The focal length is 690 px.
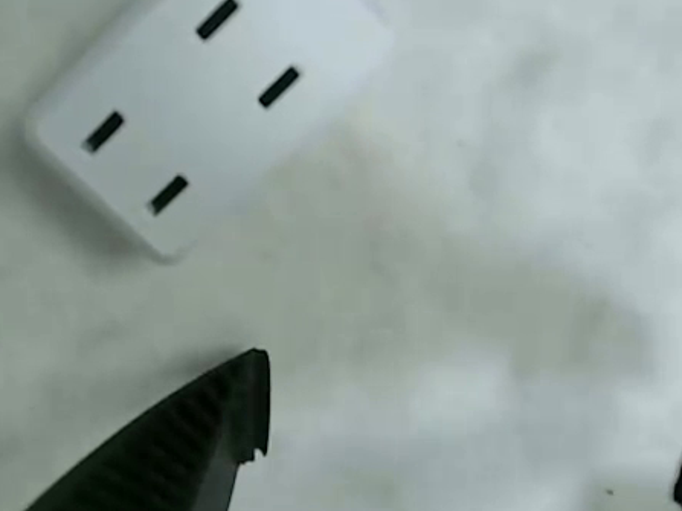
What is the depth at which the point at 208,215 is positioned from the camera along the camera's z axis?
4.67 inches

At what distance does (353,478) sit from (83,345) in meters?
0.06

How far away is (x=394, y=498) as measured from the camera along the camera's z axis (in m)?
0.13

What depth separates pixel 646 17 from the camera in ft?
0.41

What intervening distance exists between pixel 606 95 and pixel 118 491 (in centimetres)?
10.3

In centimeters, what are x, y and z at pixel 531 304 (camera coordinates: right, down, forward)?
(3.5, 0.9, 12.9)

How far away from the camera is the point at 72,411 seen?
5.02 inches

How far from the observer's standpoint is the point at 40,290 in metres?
0.12

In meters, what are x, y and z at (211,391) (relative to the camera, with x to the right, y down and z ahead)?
(-0.022, 0.023, 0.113)

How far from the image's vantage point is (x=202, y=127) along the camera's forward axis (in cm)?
11.7

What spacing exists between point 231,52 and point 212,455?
65mm

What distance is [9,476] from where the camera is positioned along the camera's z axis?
0.13m

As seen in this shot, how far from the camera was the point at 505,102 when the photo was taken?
125 mm

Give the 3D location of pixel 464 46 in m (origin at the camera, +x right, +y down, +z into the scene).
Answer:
(0.022, -0.036, 0.124)

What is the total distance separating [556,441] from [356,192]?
2.40 inches

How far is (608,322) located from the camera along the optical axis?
0.13 m

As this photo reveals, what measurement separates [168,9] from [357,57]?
0.03 meters
